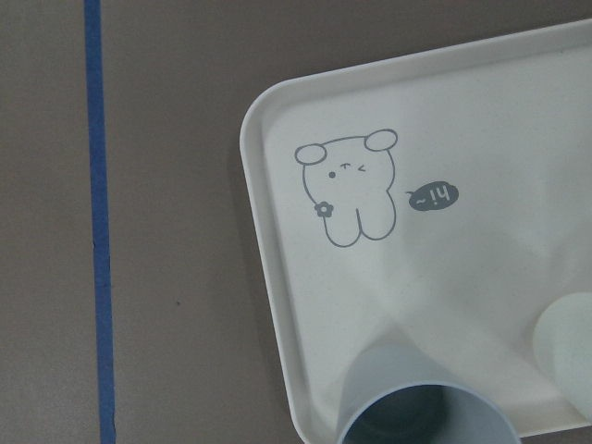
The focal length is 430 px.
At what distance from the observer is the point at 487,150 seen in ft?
0.81

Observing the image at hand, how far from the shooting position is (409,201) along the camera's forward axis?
25.1 centimetres

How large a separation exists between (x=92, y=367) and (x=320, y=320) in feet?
0.47

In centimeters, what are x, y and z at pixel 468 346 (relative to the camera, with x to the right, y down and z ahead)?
(10.1, 7.2, 25.2)

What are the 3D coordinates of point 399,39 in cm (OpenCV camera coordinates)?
(5.9, -10.7, 24.9)

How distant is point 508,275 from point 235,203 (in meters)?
0.17

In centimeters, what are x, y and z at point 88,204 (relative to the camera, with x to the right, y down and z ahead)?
(-12.6, -1.2, 26.0)

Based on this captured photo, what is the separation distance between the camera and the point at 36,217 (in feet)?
0.86

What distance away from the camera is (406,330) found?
0.832 ft

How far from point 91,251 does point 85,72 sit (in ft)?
0.35

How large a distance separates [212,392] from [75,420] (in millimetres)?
88

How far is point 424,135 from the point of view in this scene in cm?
24.9

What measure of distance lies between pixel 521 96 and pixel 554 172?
0.05 m

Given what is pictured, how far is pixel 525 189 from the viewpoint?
0.814 ft

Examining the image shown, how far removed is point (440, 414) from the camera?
9.87 inches

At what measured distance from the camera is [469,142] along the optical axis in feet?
0.81

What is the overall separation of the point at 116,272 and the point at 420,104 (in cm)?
20.6

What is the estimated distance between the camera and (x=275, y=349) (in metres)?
0.26
